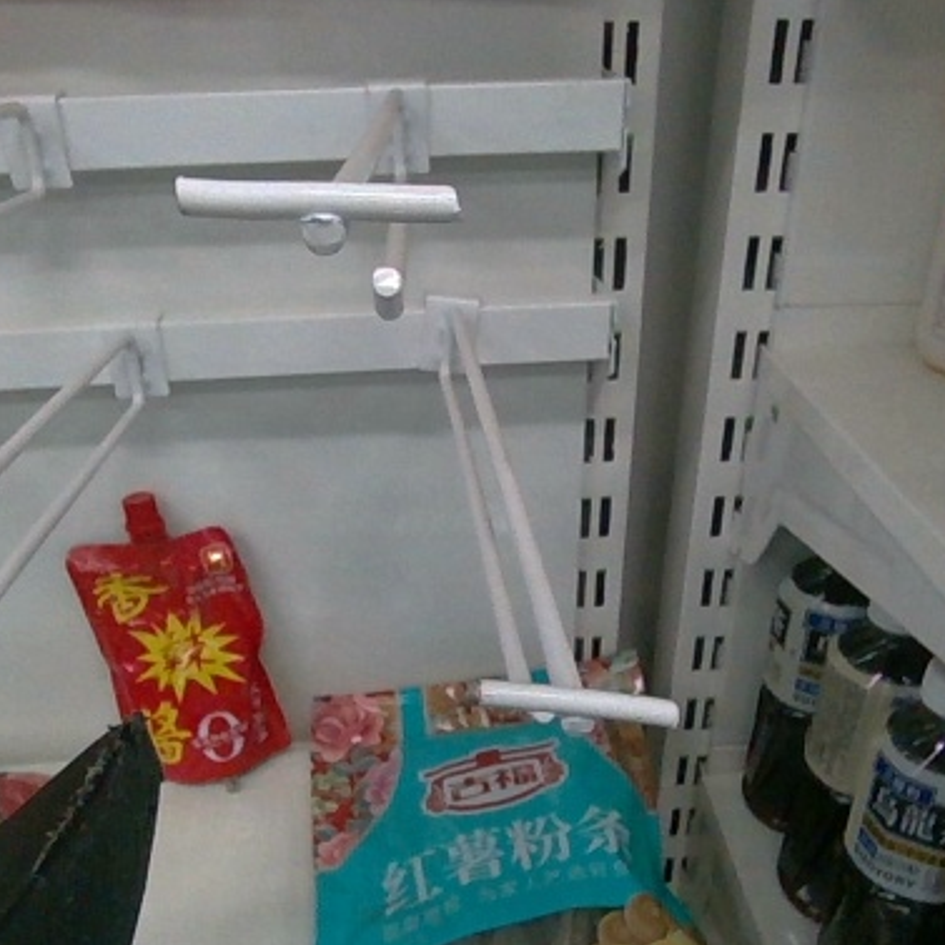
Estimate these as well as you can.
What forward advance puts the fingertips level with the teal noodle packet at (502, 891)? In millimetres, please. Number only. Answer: 246
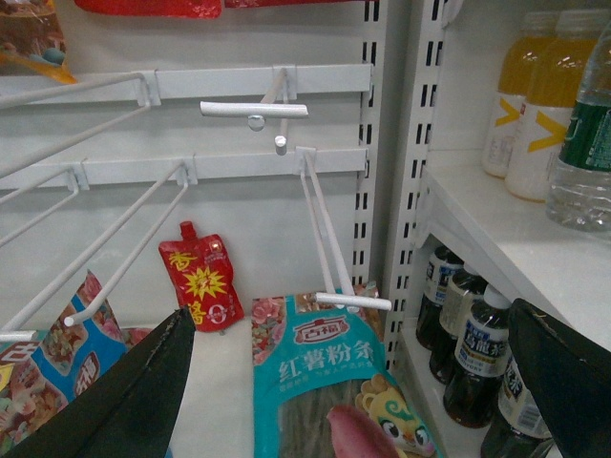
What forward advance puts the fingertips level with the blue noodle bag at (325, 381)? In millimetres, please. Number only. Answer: 233
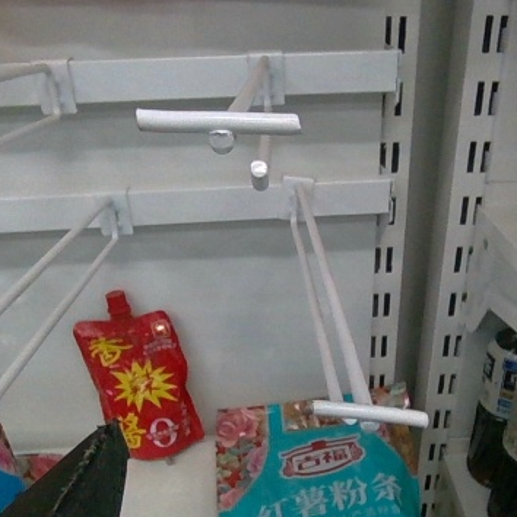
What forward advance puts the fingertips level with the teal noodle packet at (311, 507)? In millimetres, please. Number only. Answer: 264
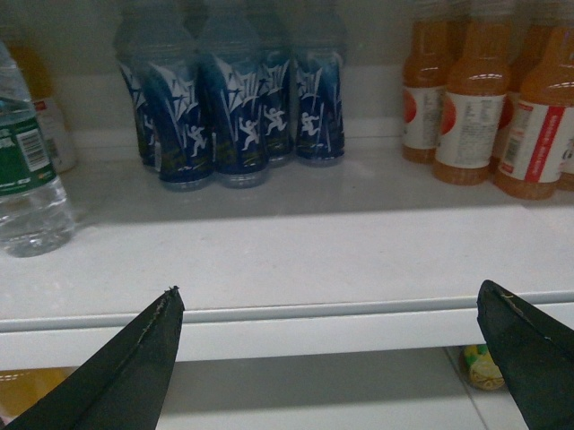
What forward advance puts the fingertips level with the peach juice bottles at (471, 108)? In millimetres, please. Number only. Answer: 320
